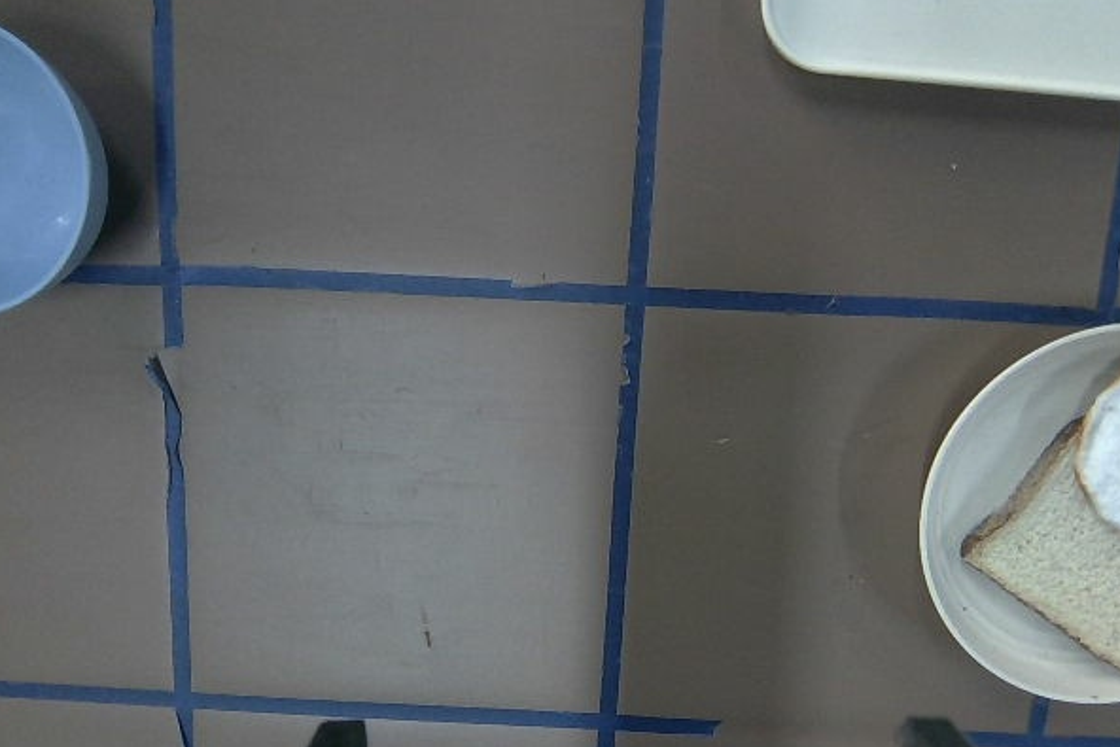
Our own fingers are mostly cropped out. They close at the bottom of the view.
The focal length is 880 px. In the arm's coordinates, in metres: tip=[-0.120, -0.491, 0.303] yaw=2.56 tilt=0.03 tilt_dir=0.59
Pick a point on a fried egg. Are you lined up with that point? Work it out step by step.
Fried egg: pixel (1119, 437)
Spot straight below the gripper: (592, 455)
Offset right in the picture ≈ 0.259 m
Offset up in the picture ≈ 0.008 m
Picture right, in the arm's axes = (cos(yaw), sin(yaw)) = (cos(2.56), sin(2.56)) = (-0.836, 0.549)
Picture up, in the arm's axes = (-sin(yaw), cos(yaw)) = (-0.549, -0.836)
Move = offset right · picture right + offset up · picture up = 0.259 · (-0.836, 0.549) + 0.008 · (-0.549, -0.836) = (-0.221, 0.136) m
Goal = tip + move = (-0.120, -0.491) + (-0.221, 0.136) = (-0.341, -0.355) m
Length of the move = √((-0.221)² + 0.136²) = 0.259 m
Lined up (within 0.02 m)? 0.259 ≥ 0.02, so no
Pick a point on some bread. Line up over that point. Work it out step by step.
Bread: pixel (1081, 570)
Spot straight below the gripper: (592, 455)
Offset right in the picture ≈ 0.251 m
Offset up in the picture ≈ -0.063 m
Picture right, in the arm's axes = (cos(yaw), sin(yaw)) = (cos(2.56), sin(2.56)) = (-0.836, 0.549)
Picture up, in the arm's axes = (-sin(yaw), cos(yaw)) = (-0.549, -0.836)
Move = offset right · picture right + offset up · picture up = 0.251 · (-0.836, 0.549) + (-0.063) · (-0.549, -0.836) = (-0.175, 0.190) m
Goal = tip + move = (-0.120, -0.491) + (-0.175, 0.190) = (-0.295, -0.301) m
Length of the move = √((-0.175)² + 0.190²) = 0.258 m
Lined up before the move (within 0.02 m)? 0.258 ≥ 0.02, so no
